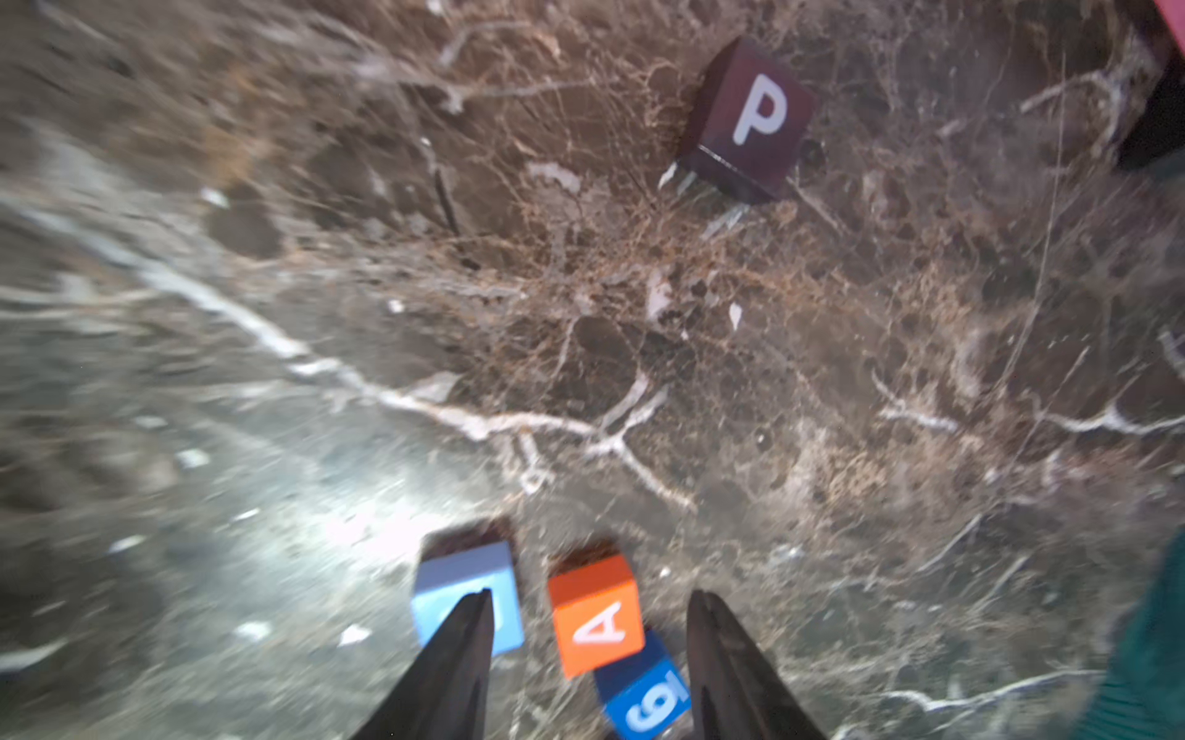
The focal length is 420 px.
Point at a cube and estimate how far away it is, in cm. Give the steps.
Location: (644, 692)
Edge pixels: (606, 711), (677, 667)
Span in the image = √((677 − 606)² + (711 − 667)²) = 84 px
True span ≈ 3.0 cm
Depth = focal length × true span / span in the image = 420 × 3.0 / 84 = 15.0 cm
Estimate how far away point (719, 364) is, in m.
0.152
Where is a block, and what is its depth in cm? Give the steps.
Location: (594, 594)
Edge pixels: (555, 630), (639, 600)
Span in the image = √((639 − 555)² + (630 − 600)²) = 89 px
True span ≈ 3.0 cm
Depth = focal length × true span / span in the image = 420 × 3.0 / 89 = 14.2 cm
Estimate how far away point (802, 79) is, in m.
0.137
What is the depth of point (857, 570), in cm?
19.4
